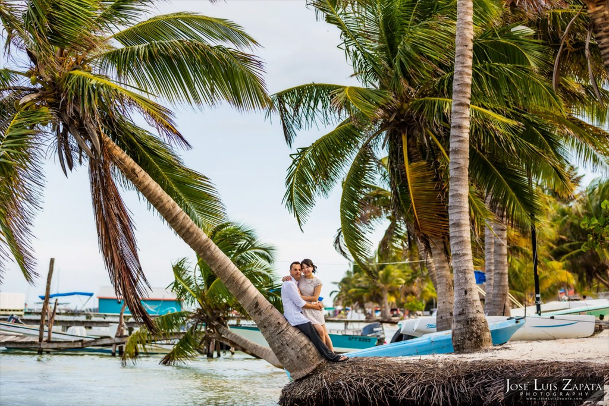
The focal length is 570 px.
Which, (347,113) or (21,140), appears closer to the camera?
(21,140)

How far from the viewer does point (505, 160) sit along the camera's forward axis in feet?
44.7

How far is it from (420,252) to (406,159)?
17.8ft

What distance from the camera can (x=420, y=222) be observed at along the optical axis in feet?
40.8

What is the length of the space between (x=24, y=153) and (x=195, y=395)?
8.20 metres

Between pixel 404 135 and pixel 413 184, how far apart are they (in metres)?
1.67

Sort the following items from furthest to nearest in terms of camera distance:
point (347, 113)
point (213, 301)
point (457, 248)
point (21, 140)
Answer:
point (213, 301), point (347, 113), point (457, 248), point (21, 140)

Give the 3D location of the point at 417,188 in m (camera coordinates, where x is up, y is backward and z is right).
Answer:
(0.31, -12.39, 2.47)

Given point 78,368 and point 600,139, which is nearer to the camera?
point 600,139

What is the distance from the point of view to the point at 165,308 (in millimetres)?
47719

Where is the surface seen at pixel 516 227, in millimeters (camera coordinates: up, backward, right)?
(-729, -16609, 6189)

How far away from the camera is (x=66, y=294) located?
4856 centimetres

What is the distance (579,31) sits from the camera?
1340 centimetres

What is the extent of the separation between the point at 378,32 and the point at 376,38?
0.14 meters

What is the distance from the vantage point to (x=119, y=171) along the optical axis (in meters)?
9.81

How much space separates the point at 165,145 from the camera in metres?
10.0

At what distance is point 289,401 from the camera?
341 inches

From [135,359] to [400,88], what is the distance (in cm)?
1664

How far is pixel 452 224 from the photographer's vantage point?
1102cm

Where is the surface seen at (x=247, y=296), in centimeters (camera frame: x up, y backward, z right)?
(-151, -919, -93)

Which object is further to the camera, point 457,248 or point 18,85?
point 457,248

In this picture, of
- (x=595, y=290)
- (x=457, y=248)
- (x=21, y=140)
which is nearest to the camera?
(x=21, y=140)

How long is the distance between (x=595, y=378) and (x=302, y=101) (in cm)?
902
